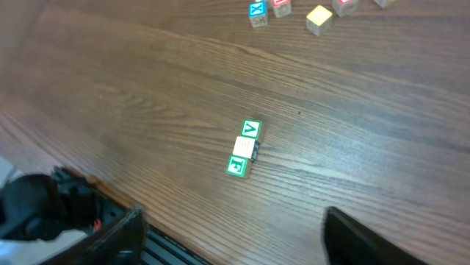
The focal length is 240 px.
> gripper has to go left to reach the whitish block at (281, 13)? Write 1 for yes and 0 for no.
0
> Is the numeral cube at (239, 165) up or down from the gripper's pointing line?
down
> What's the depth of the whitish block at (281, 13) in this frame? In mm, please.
approximately 440 mm
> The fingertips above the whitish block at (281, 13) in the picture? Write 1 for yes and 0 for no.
0
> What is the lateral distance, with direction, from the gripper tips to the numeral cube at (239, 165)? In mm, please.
right 8 mm
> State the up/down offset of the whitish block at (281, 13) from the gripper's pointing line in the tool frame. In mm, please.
up 87 mm
